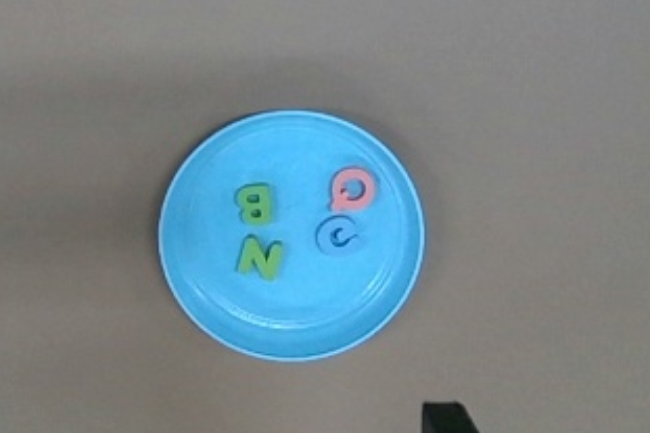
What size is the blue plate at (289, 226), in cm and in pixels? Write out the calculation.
Actual size ≈ 19.7 cm
Edges: (159, 236), (423, 236)
Size in the image = 423 − 159 = 264 px
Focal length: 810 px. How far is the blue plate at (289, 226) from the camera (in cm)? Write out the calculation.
Depth = focal length × actual size ÷ size in the image = 810 × 19.7 ÷ 264 = 60.4 cm
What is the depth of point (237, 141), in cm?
60.8
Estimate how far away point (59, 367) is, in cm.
65.7
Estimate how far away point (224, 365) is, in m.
0.653
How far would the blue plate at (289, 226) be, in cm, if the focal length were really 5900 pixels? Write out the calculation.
Depth = focal length × actual size ÷ size in the image = 5900 × 19.7 ÷ 264 = 440.3 cm
